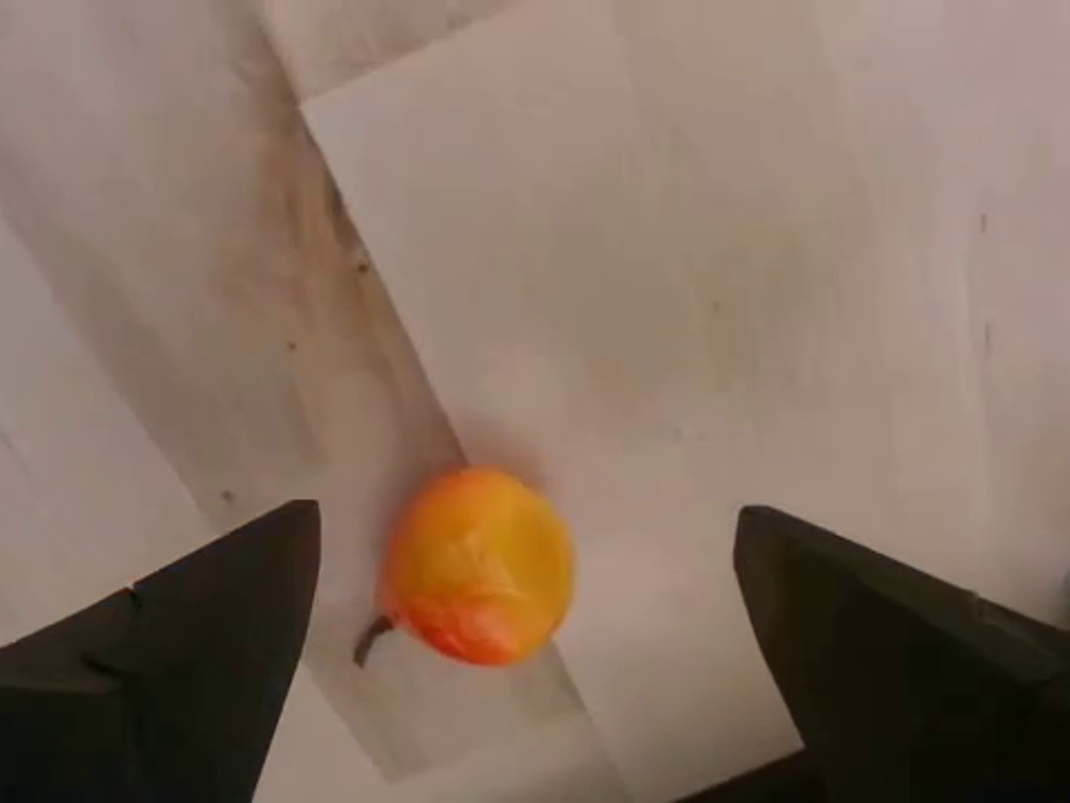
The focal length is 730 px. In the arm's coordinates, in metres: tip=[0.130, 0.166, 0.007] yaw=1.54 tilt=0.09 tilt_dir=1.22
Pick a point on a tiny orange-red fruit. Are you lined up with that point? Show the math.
Tiny orange-red fruit: pixel (475, 583)
Going straight down, the gripper lands at: (530, 490)
Gap right in the image: about -0.011 m
Gap up in the image: about -0.011 m
Image right, in the arm's axes = (cos(yaw), sin(yaw)) = (cos(1.54), sin(1.54)) = (0.031, 1.000)
Image up, in the arm's axes = (-sin(yaw), cos(yaw)) = (-1.000, 0.031)
Move = gap right * image right + gap up * image up = -0.011 * (0.031, 1.000) + (-0.011) * (-1.000, 0.031) = (0.011, -0.011) m
Goal = tip + move = (0.130, 0.166) + (0.011, -0.011) = (0.141, 0.155) m
Length of the move = sqrt(0.011^2 + (-0.011)^2) = 0.016 m
Lined up (within 0.02 m)? 0.016 < 0.02, so yes
